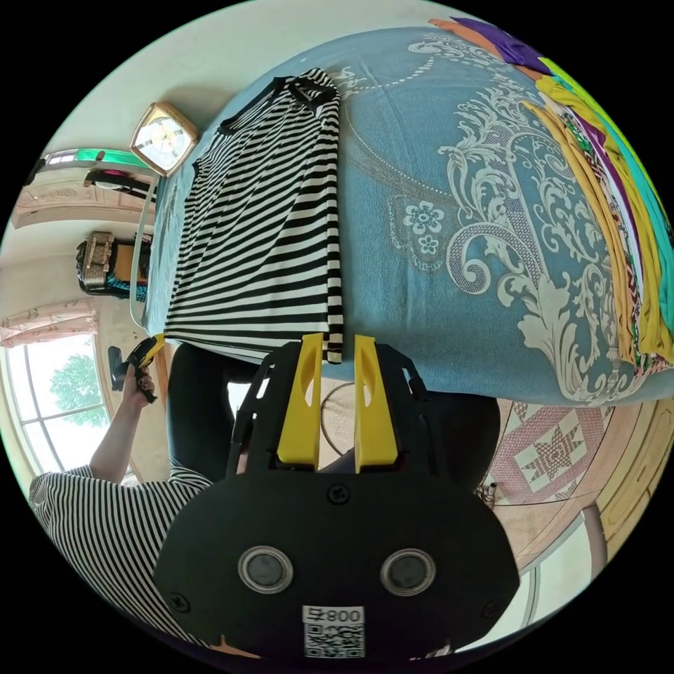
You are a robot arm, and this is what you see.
> nearer the camera? the surface at (x=331, y=404) or the surface at (x=255, y=236)
A: the surface at (x=331, y=404) B: the surface at (x=255, y=236)
B
> nearer the camera? the surface at (x=415, y=349) or the surface at (x=307, y=260)
A: the surface at (x=307, y=260) B: the surface at (x=415, y=349)
B
> nearer the camera? the surface at (x=464, y=324) or the surface at (x=204, y=455)
A: the surface at (x=464, y=324) B: the surface at (x=204, y=455)
A
> Is the surface at (x=511, y=310) less than 20 inches from the camera?
A: No B: Yes
B
> How far would I have to move to get from the surface at (x=415, y=349) to the surface at (x=511, y=310) in a straight line?
A: 2.3 inches B: 4.8 inches C: 20.7 inches D: 9.9 inches
B
> how far the surface at (x=255, y=236) from the surface at (x=307, y=260)
A: 2.9 inches B: 6.1 inches C: 1.4 inches D: 0.7 inches
B
